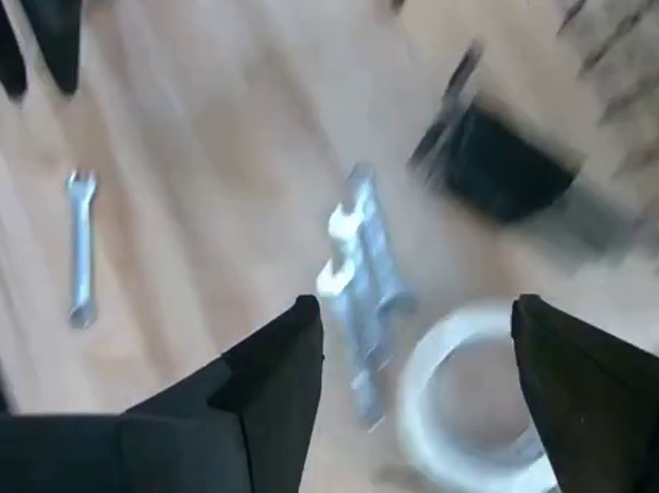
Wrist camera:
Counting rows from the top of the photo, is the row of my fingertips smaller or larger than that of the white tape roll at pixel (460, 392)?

smaller

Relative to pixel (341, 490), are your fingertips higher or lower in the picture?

higher

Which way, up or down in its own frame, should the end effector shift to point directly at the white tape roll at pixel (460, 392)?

down

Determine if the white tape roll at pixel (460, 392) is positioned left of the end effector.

no

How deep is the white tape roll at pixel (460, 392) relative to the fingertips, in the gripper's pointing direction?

16cm

